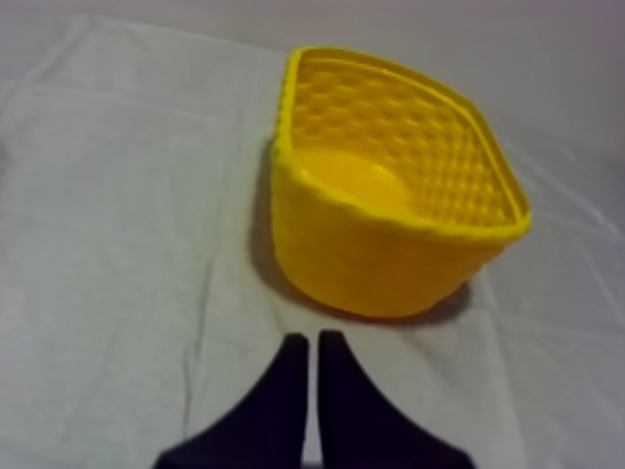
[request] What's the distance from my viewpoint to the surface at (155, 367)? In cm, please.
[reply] Around 28.3 centimeters.
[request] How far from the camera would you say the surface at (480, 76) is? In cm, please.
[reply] That's 67.5 centimeters.
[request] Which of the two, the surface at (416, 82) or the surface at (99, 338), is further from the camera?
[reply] The surface at (416, 82) is further away.
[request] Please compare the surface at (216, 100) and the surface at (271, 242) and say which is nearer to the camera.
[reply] The surface at (271, 242) is the nearer one.
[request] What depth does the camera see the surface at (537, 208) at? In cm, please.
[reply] The depth is 54.7 centimeters.
